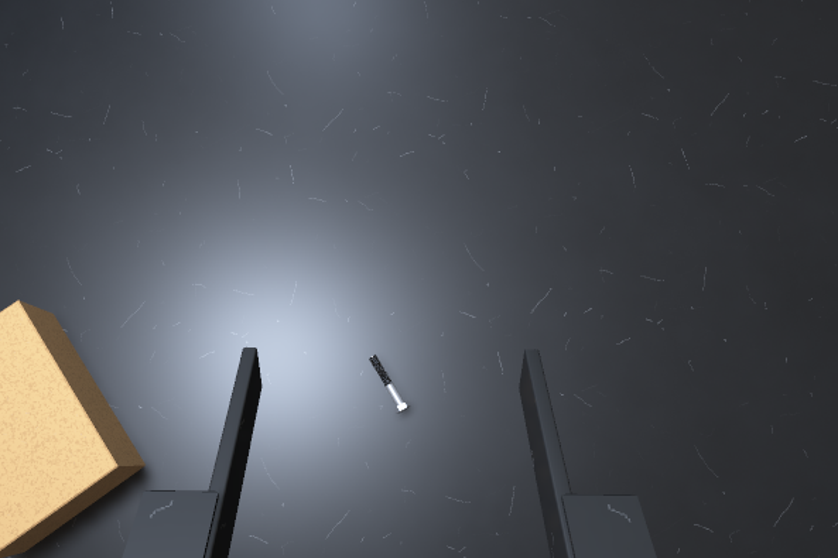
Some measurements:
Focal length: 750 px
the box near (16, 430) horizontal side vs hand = left
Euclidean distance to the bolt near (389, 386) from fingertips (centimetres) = 24.8
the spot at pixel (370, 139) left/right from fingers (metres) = 0.013 to the left
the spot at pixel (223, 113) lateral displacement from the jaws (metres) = 0.104 to the left
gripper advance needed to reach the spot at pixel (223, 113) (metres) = 0.306
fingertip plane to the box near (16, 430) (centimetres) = 13.2
